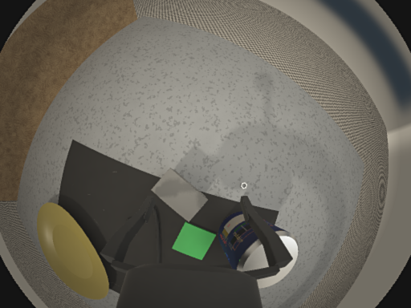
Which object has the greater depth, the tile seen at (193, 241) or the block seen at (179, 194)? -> I'd go with the tile.
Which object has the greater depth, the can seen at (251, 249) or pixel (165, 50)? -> I'd go with pixel (165, 50).
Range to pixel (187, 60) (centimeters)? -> About 25.8 cm from the camera.
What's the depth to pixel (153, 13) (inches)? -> It's about 55.2 in away.
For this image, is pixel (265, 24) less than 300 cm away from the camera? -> yes
